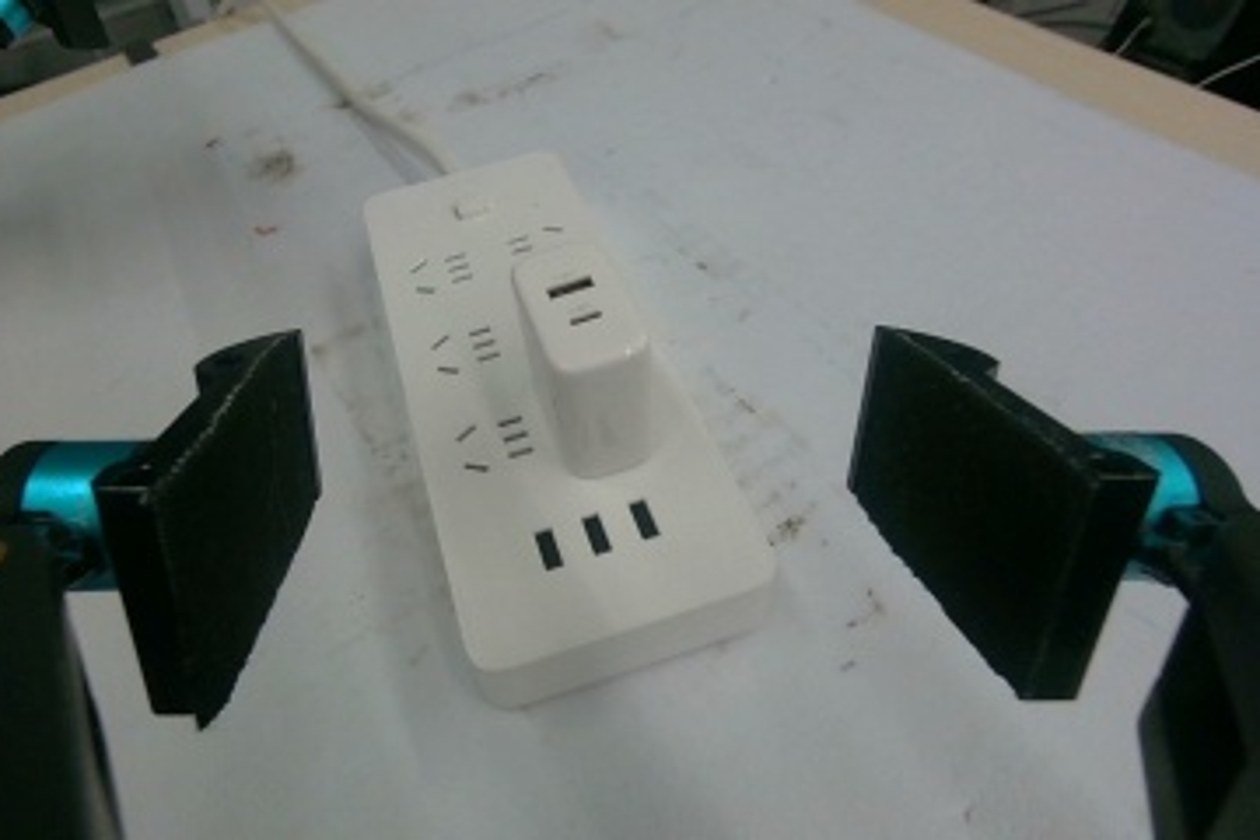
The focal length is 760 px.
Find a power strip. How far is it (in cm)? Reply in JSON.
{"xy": [610, 568], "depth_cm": 20.5}
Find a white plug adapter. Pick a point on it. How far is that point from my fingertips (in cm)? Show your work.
Where the fingertips would meet: at (584, 463), depth ≈ 11.2 cm
White plug adapter: at (582, 327), depth ≈ 20.6 cm
Forward = object depth - fingertip depth = 20.6 - 11.2 = 9.4 cm
Right of the fingertips ≈ 0.7 cm
Down from the fingertips ≈ -3.1 cm
Distance = √(forward² + right² + down²) = √(9.4² + 0.7² + (-3.1)²) = 9.9 cm
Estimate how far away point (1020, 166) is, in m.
0.33
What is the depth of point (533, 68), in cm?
43.2
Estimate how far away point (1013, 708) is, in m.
0.20
